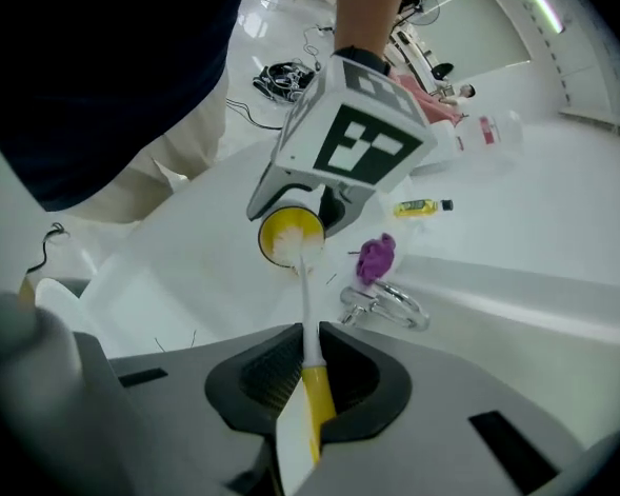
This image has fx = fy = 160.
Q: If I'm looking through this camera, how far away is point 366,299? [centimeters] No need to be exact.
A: 36 cm
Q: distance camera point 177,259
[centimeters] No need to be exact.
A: 32 cm
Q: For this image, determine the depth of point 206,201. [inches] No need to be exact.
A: 13 in
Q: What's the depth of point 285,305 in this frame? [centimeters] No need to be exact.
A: 44 cm
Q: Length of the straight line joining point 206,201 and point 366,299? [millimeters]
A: 448 mm
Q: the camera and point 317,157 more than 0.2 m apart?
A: No
